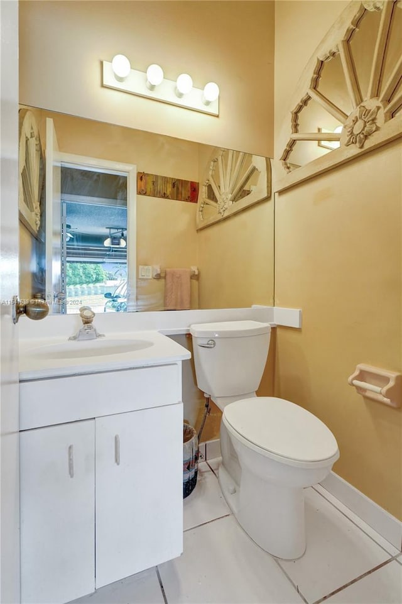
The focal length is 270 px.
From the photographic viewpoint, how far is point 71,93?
1.22 metres

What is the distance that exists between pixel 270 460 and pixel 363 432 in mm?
526

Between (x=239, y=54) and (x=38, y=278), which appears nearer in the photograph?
(x=38, y=278)

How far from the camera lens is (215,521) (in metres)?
1.16

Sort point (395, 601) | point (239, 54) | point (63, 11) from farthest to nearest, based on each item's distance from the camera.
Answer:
point (239, 54) → point (63, 11) → point (395, 601)

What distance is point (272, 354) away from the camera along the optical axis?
1.68 m

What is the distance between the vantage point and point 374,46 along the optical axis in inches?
43.0

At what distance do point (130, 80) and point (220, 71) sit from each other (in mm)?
546

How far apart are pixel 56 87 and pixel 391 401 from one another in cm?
189

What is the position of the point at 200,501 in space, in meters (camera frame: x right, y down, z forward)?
(0.00, 0.93, 1.27)

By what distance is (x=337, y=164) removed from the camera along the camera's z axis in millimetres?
1231

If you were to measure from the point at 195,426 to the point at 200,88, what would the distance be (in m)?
1.86

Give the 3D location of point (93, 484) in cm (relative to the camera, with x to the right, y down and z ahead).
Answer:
(-31, 52, 78)

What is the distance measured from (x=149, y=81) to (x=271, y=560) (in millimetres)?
2131

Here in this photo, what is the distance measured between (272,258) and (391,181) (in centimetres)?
72

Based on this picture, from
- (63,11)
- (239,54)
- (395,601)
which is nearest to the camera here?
(395,601)

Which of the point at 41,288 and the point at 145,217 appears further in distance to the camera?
the point at 145,217

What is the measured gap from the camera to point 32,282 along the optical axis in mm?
1117

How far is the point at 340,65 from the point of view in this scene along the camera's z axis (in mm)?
1255

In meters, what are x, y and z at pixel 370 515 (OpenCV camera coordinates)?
(0.70, 0.88, 1.12)

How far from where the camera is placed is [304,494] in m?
1.31

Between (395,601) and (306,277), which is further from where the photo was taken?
(306,277)

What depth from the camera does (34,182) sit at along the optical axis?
113 centimetres
